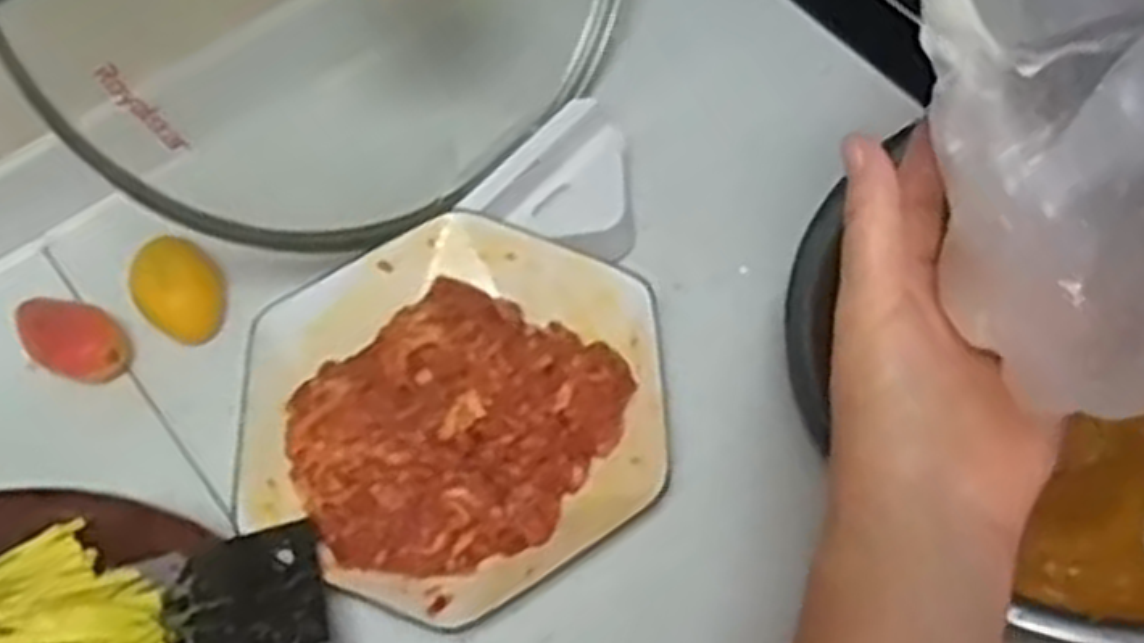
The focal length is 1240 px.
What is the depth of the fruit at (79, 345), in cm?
62.1
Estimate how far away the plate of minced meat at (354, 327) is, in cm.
58.1
